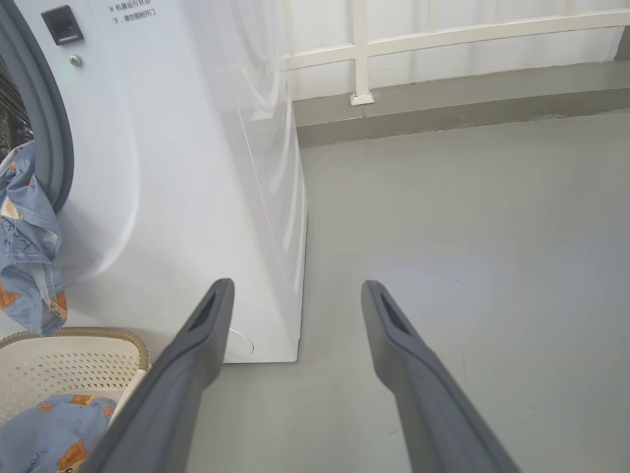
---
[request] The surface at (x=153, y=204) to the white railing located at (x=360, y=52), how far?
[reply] 80.2 cm
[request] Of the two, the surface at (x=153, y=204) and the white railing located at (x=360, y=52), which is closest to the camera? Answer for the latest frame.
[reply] the surface at (x=153, y=204)
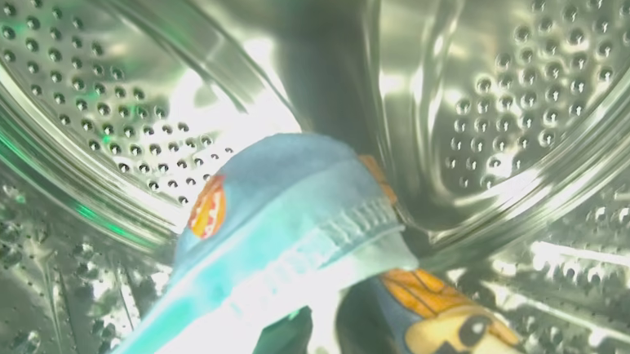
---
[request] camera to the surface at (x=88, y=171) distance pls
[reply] 31.2 cm
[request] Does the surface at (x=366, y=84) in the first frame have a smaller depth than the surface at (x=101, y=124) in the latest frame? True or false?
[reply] false
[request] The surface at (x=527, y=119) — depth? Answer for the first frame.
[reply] 91.8 cm
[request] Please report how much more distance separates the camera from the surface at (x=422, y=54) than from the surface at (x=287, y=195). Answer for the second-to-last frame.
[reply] 54.5 cm
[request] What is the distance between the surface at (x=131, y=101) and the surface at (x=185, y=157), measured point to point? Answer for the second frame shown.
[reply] 5.5 cm
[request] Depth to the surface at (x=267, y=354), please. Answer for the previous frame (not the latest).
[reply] 43.4 cm
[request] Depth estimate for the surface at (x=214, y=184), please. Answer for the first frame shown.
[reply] 25.0 cm
